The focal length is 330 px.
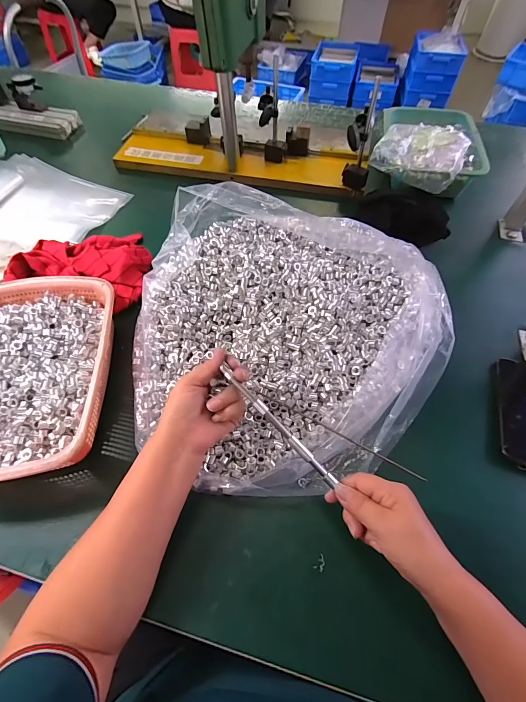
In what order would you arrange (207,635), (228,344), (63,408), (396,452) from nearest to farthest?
(207,635)
(63,408)
(228,344)
(396,452)

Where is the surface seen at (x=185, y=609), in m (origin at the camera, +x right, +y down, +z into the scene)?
(-0.081, 0.270, 0.345)

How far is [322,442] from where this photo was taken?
0.418 m

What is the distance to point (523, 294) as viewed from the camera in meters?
0.560

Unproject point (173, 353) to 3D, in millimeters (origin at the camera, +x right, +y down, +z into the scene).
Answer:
(-131, 4, 486)

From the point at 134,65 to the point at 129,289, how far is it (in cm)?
231.9

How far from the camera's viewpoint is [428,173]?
64.4cm

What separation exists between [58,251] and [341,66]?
2291 millimetres

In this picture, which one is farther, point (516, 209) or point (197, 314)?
point (516, 209)

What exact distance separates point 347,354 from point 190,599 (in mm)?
340

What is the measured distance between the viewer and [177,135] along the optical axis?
0.820m

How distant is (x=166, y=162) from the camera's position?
30.73 inches

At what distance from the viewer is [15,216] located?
2.270 feet

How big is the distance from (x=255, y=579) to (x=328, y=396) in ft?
0.741

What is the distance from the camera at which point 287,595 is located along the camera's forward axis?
357 millimetres

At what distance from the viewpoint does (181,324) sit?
50.3 centimetres

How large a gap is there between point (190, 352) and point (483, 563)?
528 mm

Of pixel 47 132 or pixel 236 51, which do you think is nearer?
pixel 236 51

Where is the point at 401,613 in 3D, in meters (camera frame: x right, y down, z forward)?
(0.145, 0.275, 0.347)

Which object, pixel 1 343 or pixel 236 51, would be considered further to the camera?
pixel 236 51

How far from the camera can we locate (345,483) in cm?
36.4

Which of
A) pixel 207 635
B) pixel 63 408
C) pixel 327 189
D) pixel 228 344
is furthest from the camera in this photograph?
pixel 327 189

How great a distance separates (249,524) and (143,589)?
0.409ft
